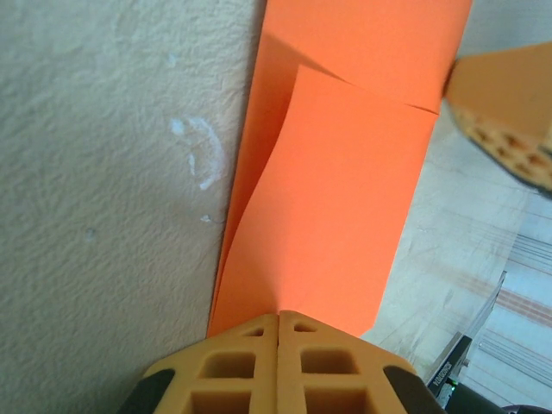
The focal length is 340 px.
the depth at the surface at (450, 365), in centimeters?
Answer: 39.0 centimeters or so.
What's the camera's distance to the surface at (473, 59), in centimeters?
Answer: Depth: 11.7 centimeters.
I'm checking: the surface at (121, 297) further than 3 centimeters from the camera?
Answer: yes
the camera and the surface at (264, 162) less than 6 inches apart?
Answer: yes
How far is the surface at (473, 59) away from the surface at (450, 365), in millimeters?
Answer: They're about 388 millimeters apart.
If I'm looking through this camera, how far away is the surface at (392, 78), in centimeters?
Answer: About 9.5 centimeters from the camera.
